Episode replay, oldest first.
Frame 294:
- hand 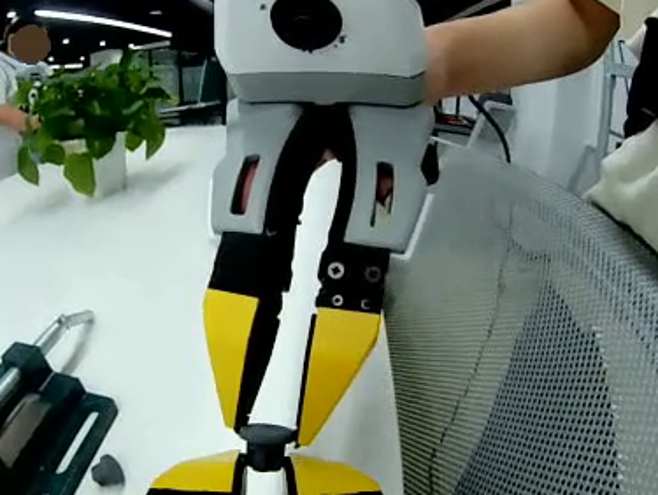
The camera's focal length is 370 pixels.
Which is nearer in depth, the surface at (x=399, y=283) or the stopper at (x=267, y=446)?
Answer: the stopper at (x=267, y=446)
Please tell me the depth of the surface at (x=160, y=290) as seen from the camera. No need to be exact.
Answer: 344 millimeters
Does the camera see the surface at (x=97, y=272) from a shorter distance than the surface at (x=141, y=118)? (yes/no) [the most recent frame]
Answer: yes
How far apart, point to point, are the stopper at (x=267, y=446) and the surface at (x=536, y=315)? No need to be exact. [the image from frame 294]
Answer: 192 millimeters
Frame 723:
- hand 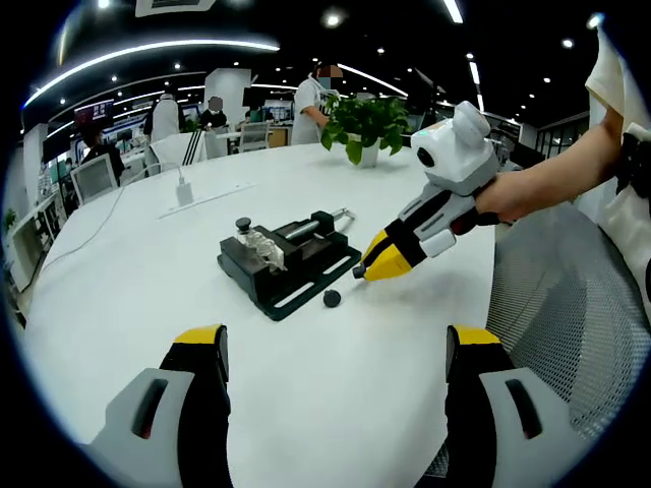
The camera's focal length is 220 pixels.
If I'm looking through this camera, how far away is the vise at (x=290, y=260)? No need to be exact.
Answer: 221 millimeters
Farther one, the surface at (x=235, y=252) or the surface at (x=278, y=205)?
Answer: the surface at (x=278, y=205)
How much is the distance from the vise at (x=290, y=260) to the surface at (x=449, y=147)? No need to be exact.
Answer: 189 millimeters
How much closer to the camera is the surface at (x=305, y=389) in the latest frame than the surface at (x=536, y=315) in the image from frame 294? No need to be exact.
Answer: 80 millimeters
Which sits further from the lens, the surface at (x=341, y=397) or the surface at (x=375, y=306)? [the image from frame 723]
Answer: the surface at (x=375, y=306)
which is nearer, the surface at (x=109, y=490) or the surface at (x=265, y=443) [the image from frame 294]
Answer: the surface at (x=265, y=443)
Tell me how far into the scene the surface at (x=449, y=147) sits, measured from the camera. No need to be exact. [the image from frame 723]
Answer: 157 millimeters
